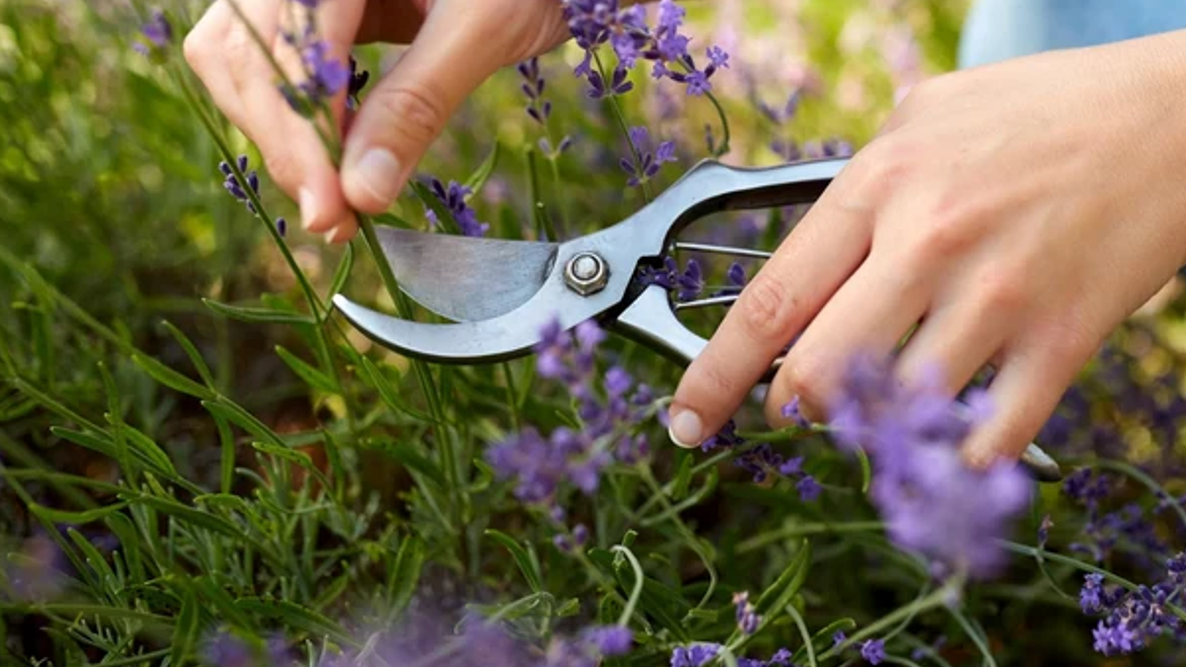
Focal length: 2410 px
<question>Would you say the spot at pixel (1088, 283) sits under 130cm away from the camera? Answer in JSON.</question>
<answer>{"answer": true}</answer>
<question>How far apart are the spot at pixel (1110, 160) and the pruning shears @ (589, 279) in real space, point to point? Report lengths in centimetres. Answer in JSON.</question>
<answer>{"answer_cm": 14}</answer>
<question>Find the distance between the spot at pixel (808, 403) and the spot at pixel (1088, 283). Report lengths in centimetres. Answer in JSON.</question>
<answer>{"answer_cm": 8}</answer>
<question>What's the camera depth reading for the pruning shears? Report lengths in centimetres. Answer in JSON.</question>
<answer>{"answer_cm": 64}</answer>
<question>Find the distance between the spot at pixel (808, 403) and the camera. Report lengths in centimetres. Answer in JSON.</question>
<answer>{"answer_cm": 61}</answer>
